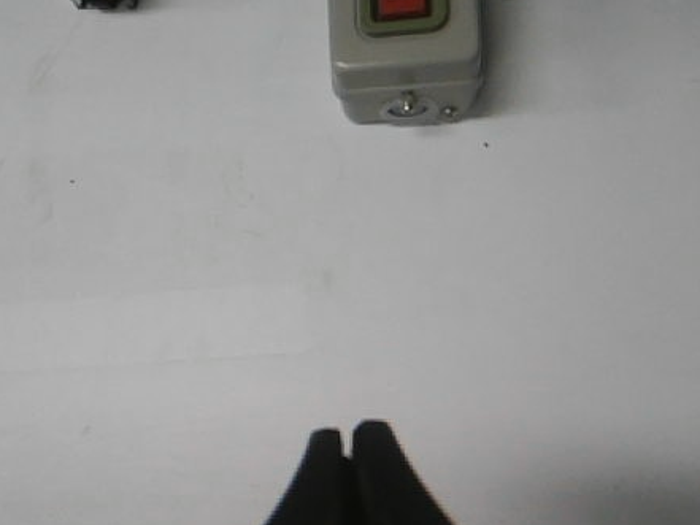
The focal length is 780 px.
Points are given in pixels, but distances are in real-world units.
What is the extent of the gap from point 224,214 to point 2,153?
4.25 inches

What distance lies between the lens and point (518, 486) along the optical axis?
0.973 feet

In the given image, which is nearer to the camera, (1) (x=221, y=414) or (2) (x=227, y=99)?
(1) (x=221, y=414)

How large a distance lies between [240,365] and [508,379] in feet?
0.355

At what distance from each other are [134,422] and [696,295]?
229 millimetres

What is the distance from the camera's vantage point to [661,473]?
29.1 centimetres

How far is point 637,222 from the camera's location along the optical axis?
316 mm

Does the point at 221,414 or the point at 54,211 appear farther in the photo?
the point at 54,211

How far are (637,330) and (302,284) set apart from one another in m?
0.134

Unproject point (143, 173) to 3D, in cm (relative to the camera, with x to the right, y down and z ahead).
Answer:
(-9.1, -3.9, 34.5)

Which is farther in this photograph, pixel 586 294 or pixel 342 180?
pixel 342 180

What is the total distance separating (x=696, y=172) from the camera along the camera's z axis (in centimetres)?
31.9

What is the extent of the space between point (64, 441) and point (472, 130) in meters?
0.213

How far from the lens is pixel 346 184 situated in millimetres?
335

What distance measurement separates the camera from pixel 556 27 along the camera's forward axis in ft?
1.125

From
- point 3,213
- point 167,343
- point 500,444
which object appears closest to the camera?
point 500,444

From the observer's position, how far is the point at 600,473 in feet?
0.965

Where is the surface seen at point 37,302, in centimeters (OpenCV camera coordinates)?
(-13.4, 1.7, 33.5)

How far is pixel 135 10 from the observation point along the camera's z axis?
0.367m

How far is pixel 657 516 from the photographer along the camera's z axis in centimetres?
28.8

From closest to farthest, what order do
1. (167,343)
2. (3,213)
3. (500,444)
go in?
(500,444)
(167,343)
(3,213)

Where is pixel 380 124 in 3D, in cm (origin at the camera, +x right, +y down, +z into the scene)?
(1.3, -6.0, 34.0)

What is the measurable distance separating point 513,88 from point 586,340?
0.367 ft
